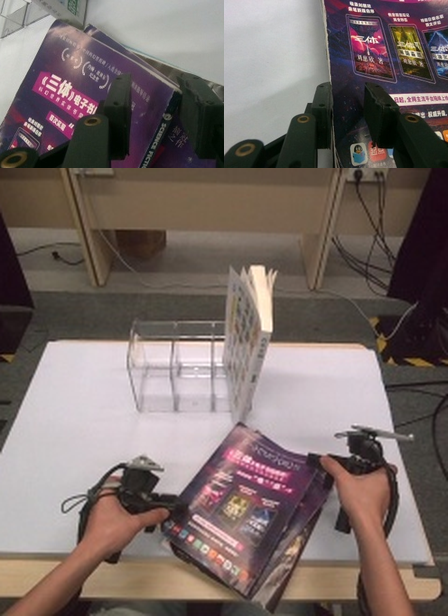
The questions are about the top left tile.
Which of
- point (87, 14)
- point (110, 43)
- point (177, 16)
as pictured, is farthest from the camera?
point (87, 14)

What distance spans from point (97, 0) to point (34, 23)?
13.3 cm

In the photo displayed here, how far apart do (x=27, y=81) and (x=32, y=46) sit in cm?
10.5

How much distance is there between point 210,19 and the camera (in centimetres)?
14.6

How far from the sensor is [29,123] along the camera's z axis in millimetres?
215

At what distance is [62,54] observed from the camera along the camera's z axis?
0.660 feet

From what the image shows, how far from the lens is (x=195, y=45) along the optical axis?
15.0cm

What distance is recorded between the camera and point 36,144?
204 mm

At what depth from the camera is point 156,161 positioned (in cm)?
13.3

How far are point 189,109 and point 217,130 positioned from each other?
1.6 cm

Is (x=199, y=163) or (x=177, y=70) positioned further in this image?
(x=177, y=70)

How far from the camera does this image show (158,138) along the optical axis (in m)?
0.119

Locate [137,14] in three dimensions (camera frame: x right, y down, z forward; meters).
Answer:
(0.026, -0.070, 0.196)

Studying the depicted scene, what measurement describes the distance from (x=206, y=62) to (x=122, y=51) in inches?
2.93

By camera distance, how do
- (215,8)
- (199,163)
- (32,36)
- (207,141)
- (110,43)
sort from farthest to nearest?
(32,36)
(110,43)
(215,8)
(199,163)
(207,141)

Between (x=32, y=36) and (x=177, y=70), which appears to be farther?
(x=32, y=36)

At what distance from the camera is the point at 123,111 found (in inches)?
2.86

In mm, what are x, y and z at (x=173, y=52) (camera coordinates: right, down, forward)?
(52, -27, 161)

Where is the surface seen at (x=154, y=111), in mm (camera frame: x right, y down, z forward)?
(27, 17, 121)

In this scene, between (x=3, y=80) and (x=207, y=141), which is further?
(x=3, y=80)

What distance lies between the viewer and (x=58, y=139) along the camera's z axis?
0.618 feet

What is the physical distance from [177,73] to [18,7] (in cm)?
33.4

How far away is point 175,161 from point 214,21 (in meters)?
0.108
